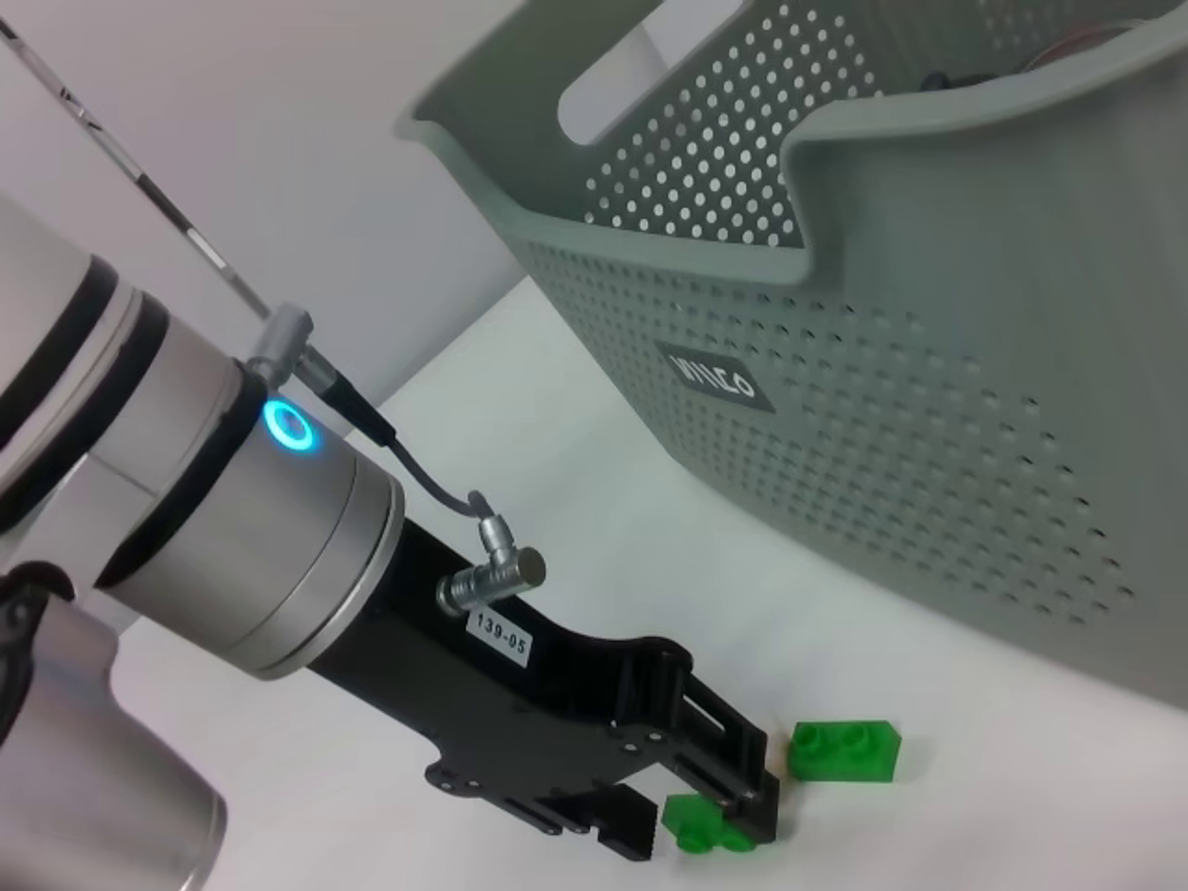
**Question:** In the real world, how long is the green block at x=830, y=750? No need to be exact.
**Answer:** 3 cm

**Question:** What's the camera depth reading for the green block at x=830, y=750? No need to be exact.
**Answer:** 34 cm

